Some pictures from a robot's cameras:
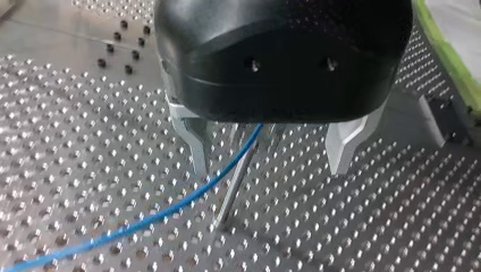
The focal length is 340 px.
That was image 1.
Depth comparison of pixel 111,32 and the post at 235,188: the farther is pixel 111,32.
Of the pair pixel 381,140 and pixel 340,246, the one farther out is pixel 381,140.
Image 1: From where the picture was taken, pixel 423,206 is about 15.1 inches away.
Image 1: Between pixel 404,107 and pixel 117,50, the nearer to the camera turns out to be pixel 117,50.
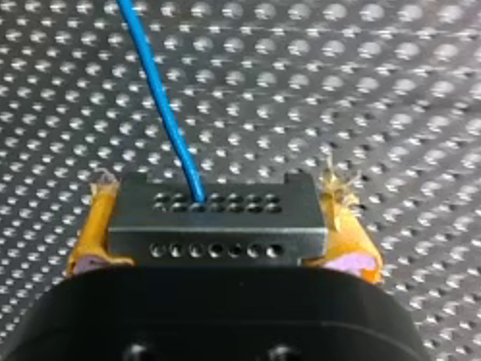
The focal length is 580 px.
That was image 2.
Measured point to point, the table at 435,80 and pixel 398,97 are 0.8 inches apart.
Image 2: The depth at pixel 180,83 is 14.8 inches.
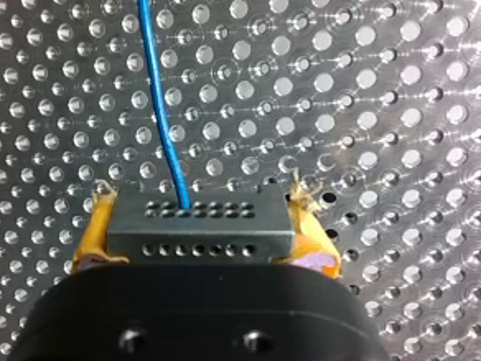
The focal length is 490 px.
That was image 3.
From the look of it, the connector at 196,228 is 4.4 inches from the camera.
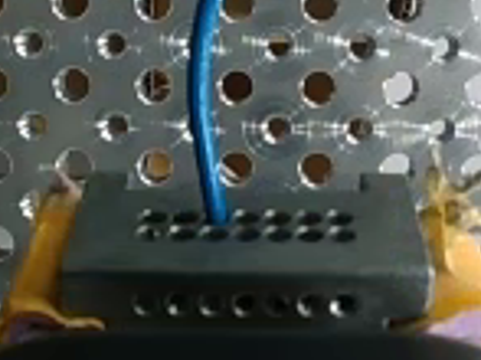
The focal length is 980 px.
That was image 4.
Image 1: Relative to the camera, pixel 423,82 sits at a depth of 22.2 inches.
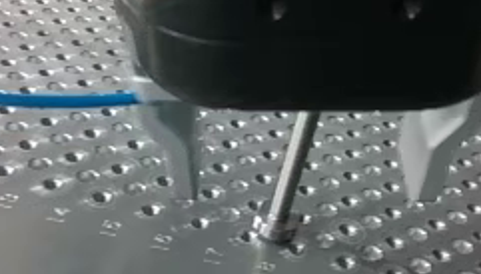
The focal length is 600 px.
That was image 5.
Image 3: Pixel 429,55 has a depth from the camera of 9.6 inches.
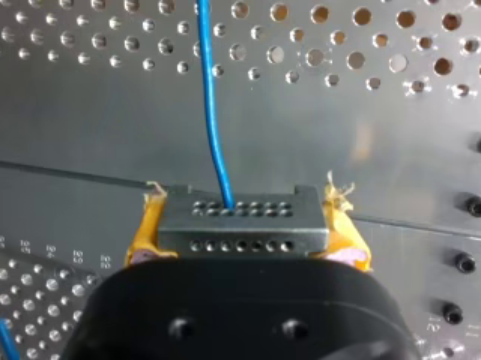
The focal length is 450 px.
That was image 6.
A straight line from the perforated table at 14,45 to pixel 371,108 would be 8.3 inches long.
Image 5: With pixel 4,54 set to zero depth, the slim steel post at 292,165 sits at -3.6 inches.
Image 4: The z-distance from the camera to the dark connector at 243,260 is 4.5 inches.
